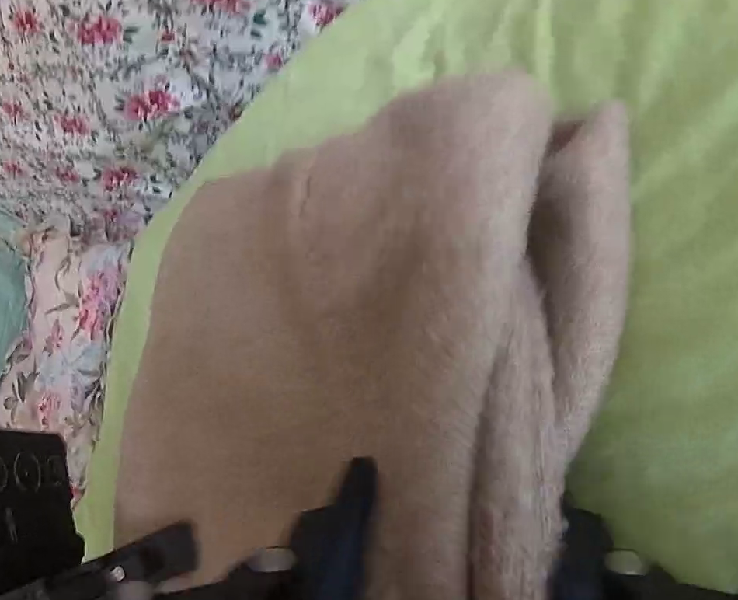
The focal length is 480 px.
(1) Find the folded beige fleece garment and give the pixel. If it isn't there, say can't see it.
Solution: (328, 319)
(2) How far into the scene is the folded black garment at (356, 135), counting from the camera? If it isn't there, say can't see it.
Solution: can't see it
